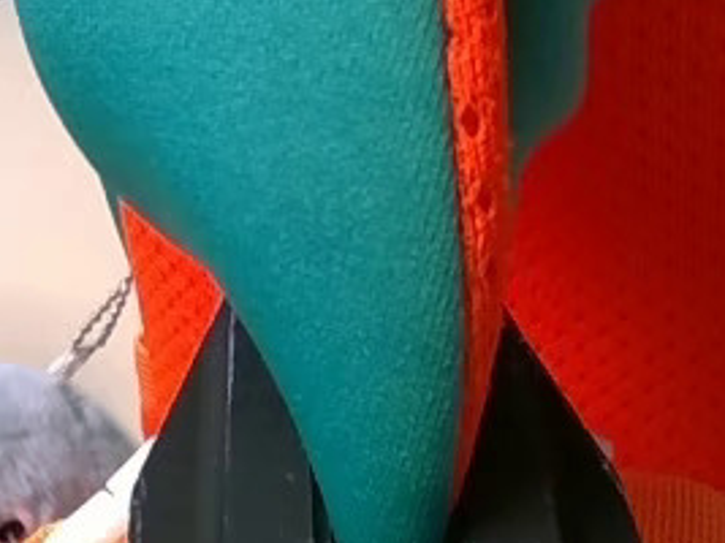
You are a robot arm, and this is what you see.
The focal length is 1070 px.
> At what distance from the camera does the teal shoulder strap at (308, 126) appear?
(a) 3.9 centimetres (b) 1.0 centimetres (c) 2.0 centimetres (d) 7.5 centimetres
d
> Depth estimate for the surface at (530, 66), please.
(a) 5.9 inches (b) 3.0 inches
b
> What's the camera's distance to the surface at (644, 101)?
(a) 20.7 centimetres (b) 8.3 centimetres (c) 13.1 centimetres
c
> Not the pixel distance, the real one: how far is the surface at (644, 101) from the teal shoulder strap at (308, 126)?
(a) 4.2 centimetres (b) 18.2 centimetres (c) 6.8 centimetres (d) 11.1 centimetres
c
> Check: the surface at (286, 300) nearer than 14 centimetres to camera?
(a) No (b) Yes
b
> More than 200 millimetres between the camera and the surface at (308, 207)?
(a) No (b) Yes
a
